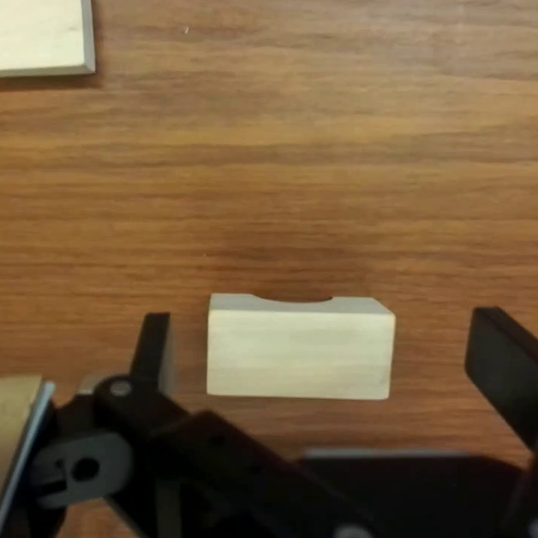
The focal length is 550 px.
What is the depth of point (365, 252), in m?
0.21
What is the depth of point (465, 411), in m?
0.22
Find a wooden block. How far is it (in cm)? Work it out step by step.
Pixel: (301, 354)
Opposite edges: (207, 344), (393, 350)
Span in the image = sqrt((393 - 207)^2 + (350 - 344)^2) = 186 px
Actual span: about 5.9 cm
Depth = focal length * actual span / span in the image = 550 * 5.9 / 186 = 17.4 cm
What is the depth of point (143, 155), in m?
0.20
